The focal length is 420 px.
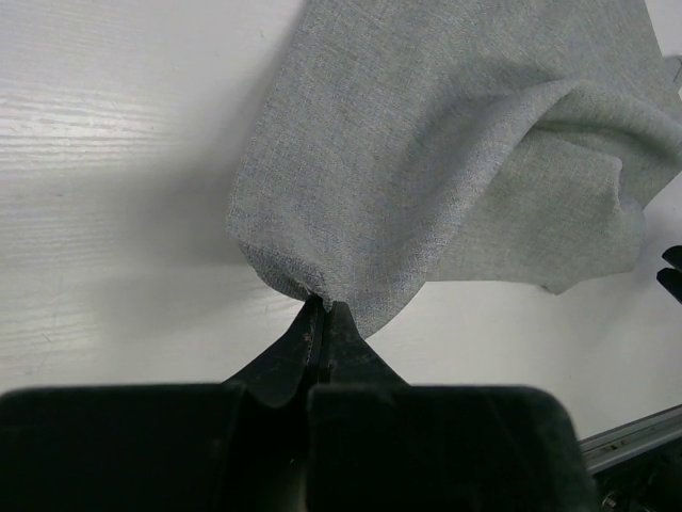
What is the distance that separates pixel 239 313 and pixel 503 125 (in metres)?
0.21

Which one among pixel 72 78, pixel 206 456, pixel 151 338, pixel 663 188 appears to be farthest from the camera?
pixel 663 188

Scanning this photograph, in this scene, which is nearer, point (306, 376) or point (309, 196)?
point (306, 376)

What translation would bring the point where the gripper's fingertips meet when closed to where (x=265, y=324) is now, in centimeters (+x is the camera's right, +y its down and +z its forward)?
(-4.2, 2.2, 10.8)

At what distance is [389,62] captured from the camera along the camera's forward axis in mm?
257

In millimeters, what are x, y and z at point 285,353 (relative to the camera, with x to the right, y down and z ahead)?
(-13, 20, 93)

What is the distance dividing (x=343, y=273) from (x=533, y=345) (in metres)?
0.21

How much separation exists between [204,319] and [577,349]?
346 millimetres

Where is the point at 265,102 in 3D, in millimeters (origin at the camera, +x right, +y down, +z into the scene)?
(-43, -88, 231)

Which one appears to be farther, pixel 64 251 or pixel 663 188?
pixel 663 188

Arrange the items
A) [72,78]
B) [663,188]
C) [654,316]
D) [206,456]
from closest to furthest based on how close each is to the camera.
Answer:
[206,456]
[72,78]
[663,188]
[654,316]

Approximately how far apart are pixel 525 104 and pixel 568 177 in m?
0.07

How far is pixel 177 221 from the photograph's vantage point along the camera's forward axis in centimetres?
22.5

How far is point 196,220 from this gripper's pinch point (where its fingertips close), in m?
0.12

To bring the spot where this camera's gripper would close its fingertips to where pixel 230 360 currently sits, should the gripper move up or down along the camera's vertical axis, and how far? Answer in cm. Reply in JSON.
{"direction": "down", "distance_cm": 4.3}

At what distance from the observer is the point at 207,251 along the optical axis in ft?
0.77

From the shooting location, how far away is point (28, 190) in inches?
7.65

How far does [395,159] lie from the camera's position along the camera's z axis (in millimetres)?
273

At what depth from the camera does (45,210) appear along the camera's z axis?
0.20 m

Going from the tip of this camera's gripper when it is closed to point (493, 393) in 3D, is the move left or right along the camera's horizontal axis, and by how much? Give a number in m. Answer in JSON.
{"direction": "right", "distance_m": 0.018}

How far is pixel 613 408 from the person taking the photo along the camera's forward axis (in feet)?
1.46

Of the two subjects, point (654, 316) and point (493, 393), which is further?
point (654, 316)

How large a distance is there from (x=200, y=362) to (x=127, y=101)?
5.73 inches

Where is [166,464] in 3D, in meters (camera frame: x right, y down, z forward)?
(-0.013, 0.015, 0.030)

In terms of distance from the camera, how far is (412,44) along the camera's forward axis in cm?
26.0

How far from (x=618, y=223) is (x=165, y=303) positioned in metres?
0.35

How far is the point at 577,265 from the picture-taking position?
0.35 metres
